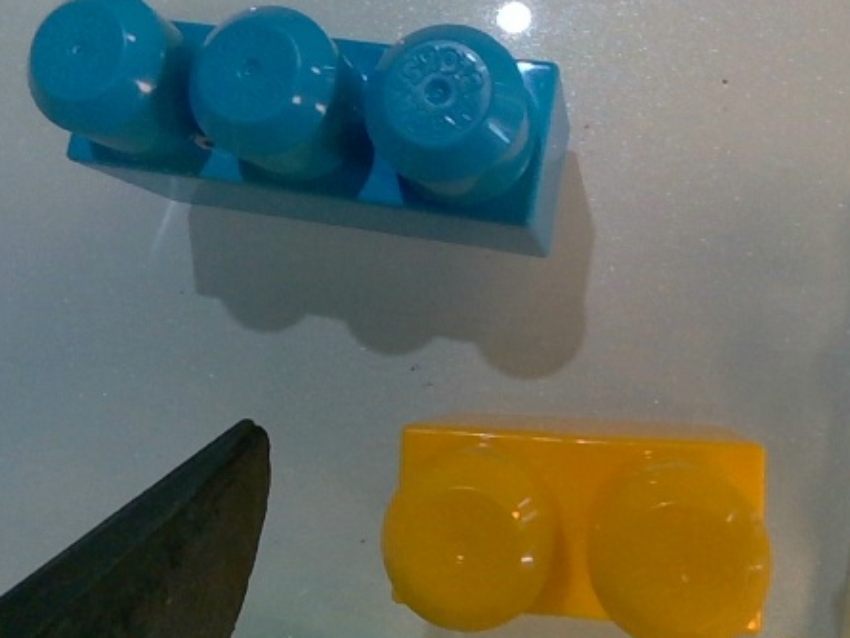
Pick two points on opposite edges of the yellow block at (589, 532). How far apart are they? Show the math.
Real size ≈ 5.7 cm
Edges: (384, 521), (769, 543)
Size in the image = √((769 − 384)² + (543 − 521)²) = 386 px
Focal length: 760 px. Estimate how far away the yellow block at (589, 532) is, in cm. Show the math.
Depth = focal length × real size / size in the image = 760 × 5.7 / 386 = 11.2 cm
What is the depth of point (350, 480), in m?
0.18
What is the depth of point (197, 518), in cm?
8.1
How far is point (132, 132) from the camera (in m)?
0.14
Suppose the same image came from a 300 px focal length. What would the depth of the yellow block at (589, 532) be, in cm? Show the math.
Depth = focal length × real size / size in the image = 300 × 5.7 / 386 = 4.4 cm
